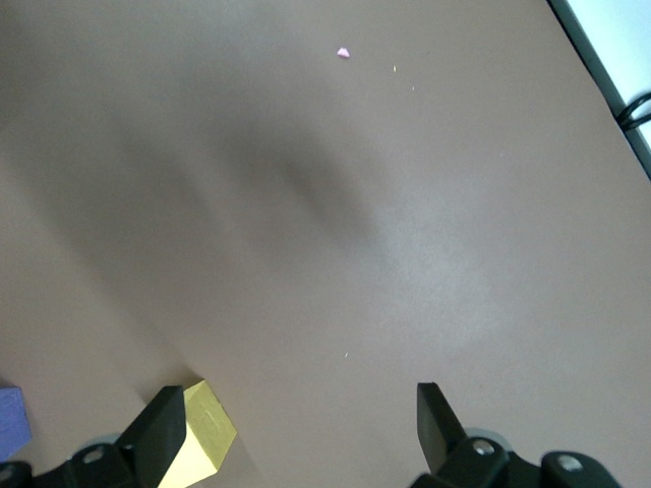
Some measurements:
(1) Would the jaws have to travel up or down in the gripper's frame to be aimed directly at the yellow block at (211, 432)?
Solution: down
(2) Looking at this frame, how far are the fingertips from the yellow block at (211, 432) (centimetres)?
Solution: 24.2cm
